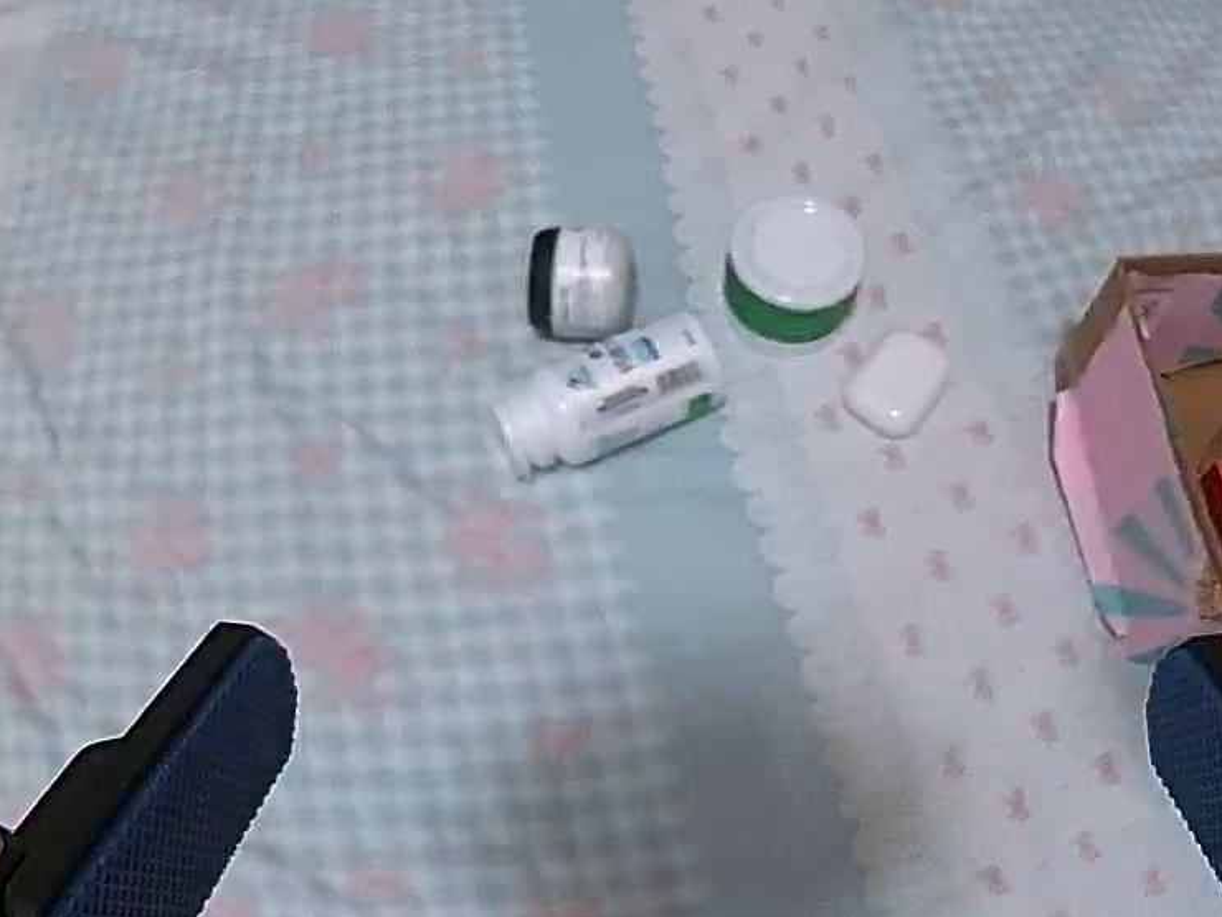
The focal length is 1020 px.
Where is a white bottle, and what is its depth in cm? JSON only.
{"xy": [638, 385], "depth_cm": 45.9}
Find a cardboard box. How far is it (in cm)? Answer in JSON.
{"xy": [1179, 341], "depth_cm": 50.4}
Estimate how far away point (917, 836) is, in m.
0.397
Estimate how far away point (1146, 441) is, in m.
0.425
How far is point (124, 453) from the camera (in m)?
0.446
